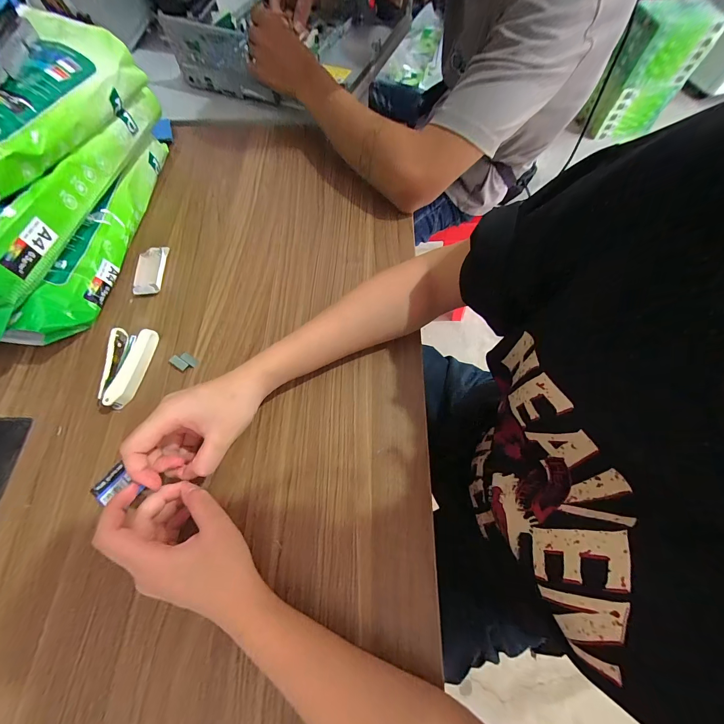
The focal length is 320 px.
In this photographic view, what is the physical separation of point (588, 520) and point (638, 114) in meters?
2.292

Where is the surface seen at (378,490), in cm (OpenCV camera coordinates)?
(1.6, 12.5, 31.0)

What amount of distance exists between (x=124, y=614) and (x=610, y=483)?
0.411 meters

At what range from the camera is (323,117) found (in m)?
0.465

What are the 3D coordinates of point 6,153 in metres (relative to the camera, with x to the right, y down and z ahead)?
(-0.320, -0.188, 0.286)

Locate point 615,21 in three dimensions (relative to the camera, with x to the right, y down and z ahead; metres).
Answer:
(0.322, -0.432, 0.404)

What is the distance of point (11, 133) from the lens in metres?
0.286

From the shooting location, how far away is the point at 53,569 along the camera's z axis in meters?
0.289

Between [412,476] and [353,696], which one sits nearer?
[353,696]

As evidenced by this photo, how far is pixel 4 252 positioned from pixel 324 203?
13.83 inches

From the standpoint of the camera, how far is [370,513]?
0.302 m

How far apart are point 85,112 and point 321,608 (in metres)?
0.545

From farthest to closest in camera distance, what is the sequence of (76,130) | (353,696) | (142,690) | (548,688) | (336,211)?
(548,688) > (336,211) > (76,130) > (142,690) > (353,696)

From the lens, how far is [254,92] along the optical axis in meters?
0.551

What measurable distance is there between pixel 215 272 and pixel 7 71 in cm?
24.2

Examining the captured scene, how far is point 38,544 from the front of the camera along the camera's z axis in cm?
29.8

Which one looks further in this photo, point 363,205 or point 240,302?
point 363,205

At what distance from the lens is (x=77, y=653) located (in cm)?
26.4

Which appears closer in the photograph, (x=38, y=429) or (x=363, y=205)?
(x=38, y=429)

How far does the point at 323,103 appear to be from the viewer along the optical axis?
1.466 feet

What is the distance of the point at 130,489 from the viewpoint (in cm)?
25.3

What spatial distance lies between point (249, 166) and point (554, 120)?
0.499 m

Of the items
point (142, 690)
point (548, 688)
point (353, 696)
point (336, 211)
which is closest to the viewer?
point (353, 696)
